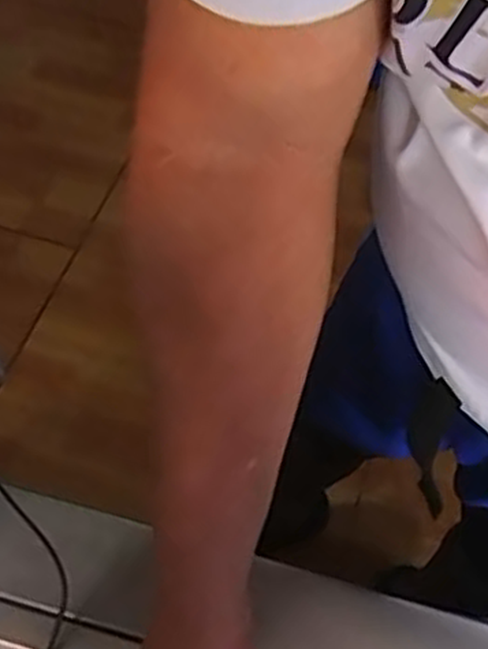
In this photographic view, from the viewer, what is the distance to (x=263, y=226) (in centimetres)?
34.6

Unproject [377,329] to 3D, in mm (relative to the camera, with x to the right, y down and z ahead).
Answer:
(99, 5, 597)

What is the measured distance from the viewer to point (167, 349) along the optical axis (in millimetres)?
347

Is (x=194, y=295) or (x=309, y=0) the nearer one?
(x=309, y=0)

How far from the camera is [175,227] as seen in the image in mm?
342

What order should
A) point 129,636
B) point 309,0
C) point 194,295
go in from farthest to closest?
1. point 129,636
2. point 194,295
3. point 309,0

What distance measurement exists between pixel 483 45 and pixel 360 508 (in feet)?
3.524

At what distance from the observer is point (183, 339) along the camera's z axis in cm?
34.4

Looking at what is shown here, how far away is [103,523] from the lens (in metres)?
0.578

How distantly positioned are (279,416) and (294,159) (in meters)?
0.120

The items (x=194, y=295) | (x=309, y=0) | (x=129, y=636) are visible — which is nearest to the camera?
(x=309, y=0)

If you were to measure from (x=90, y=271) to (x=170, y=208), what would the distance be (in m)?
1.198

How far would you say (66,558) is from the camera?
0.559 m

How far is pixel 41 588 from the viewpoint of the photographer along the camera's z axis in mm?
576

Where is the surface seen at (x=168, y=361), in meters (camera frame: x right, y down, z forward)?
(-0.031, 0.016, 0.348)

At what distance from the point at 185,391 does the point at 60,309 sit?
116.4 centimetres

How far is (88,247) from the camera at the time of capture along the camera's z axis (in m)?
1.555

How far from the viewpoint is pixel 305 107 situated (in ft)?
1.053

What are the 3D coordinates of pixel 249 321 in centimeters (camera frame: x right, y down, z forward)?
(0.3, -0.1, 35.5)

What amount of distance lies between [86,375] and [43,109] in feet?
2.397

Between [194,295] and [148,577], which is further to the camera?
[148,577]

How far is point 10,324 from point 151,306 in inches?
45.30
